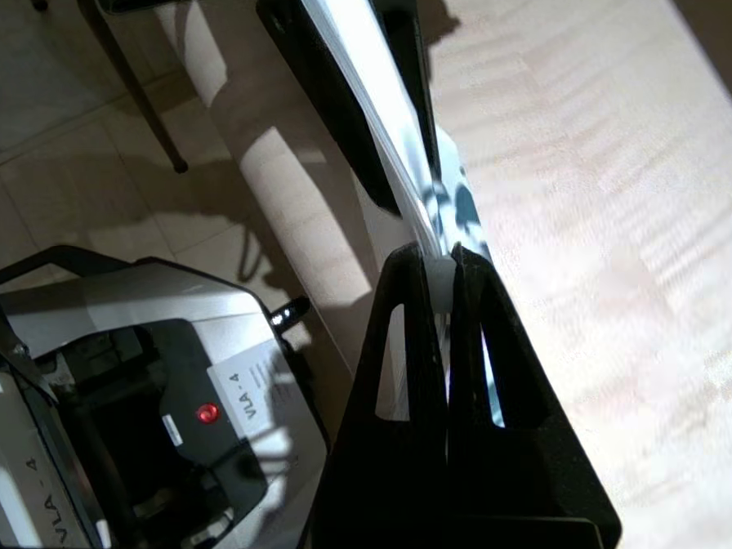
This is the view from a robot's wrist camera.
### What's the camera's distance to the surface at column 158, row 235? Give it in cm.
Its depth is about 103 centimeters.

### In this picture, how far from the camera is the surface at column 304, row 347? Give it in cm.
Looks like 100 centimeters.

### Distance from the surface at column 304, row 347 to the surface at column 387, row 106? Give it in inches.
My estimate is 36 inches.

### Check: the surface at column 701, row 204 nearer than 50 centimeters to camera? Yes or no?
yes

